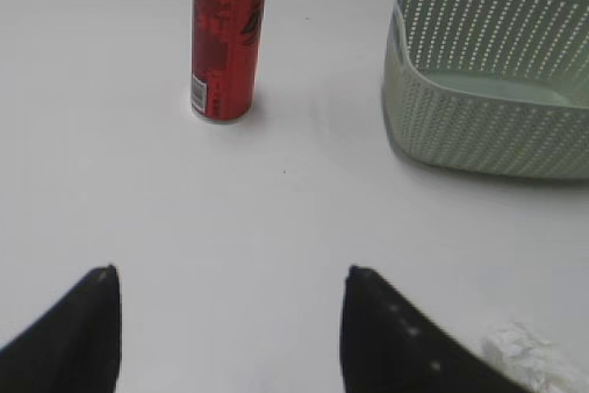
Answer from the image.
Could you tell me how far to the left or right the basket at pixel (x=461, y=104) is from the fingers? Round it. About 7 inches right, I think.
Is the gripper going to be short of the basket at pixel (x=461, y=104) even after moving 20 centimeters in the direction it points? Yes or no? Yes
